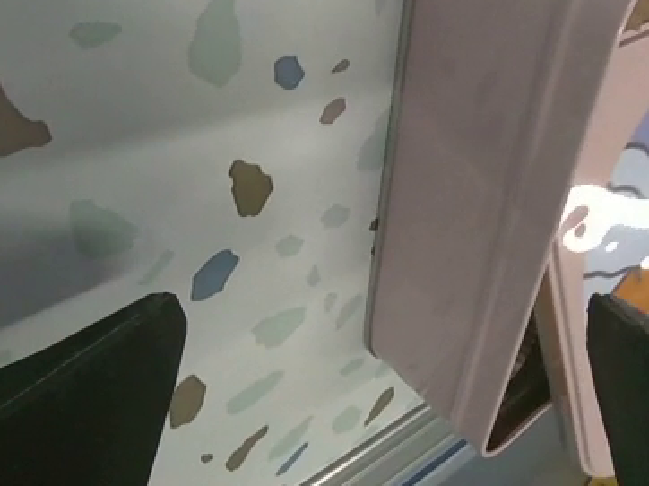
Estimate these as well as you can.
closer one (the spot at pixel (x=424, y=217), the spot at pixel (x=314, y=354)) ... The spot at pixel (x=424, y=217).
closest between the spot at pixel (x=321, y=286) and the spot at pixel (x=278, y=461) ... The spot at pixel (x=321, y=286).
the spot at pixel (x=372, y=397) depth estimate ... 29.2 centimetres.
depth reading for the spot at pixel (x=242, y=393) ... 22.6 centimetres.
